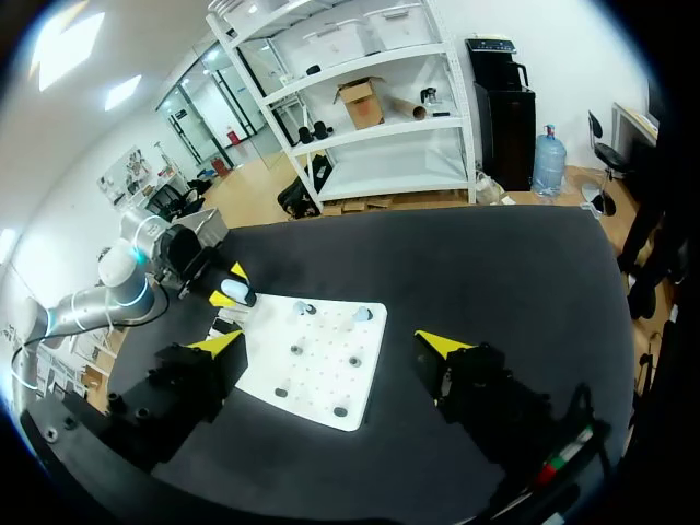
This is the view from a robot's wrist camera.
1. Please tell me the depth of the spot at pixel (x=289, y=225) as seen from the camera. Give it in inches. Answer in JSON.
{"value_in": 19.1}
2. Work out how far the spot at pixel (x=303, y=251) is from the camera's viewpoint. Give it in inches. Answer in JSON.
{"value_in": 16.3}
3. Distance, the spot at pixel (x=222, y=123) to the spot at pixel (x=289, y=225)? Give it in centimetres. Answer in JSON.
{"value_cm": 419.7}
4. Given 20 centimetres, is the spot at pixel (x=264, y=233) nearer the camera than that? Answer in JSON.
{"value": false}
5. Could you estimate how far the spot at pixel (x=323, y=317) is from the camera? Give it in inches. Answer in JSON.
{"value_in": 11.9}
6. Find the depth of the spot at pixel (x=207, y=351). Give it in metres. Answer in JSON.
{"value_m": 0.074}
